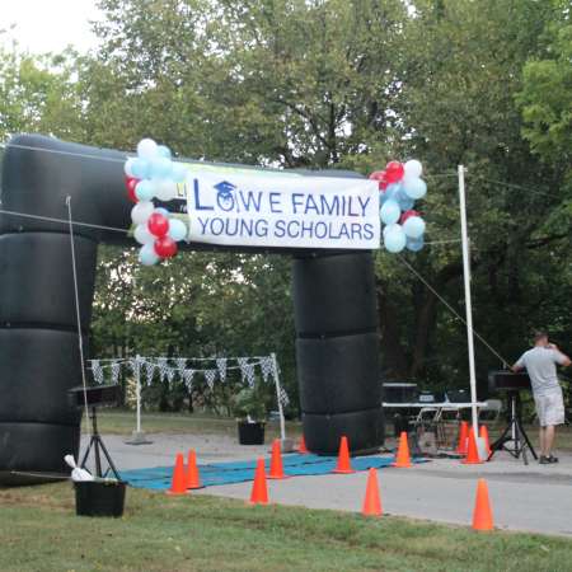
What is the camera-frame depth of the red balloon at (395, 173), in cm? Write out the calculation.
Opposite edges: (394, 161), (394, 183)
Actual size across the line of sight ≈ 32.2 cm
Size in the image = 183 - 161 = 22 px
Focal length ≈ 990 px
Depth = focal length × actual size / size in the image = 990 × 32.2 / 22 = 1449.0 cm
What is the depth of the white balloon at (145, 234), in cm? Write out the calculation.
Opposite edges: (139, 224), (151, 242)
Actual size across the line of sight ≈ 27.0 cm
Size in the image = √((151 - 139)² + (242 - 224)²) = 22 px
Depth = focal length × actual size / size in the image = 990 × 27.0 / 22 = 1215.0 cm
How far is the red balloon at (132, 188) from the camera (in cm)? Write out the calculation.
Opposite edges: (133, 178), (132, 202)
Actual size across the line of sight ≈ 30.6 cm
Size in the image = √((133 - 132)² + (202 - 178)²) = 24 px
Depth = focal length × actual size / size in the image = 990 × 30.6 / 24 = 1262.2 cm
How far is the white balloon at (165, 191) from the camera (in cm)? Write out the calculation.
Opposite edges: (166, 179), (166, 201)
Actual size across the line of sight ≈ 26.5 cm
Size in the image = 201 - 179 = 22 px
Depth = focal length × actual size / size in the image = 990 × 26.5 / 22 = 1192.5 cm
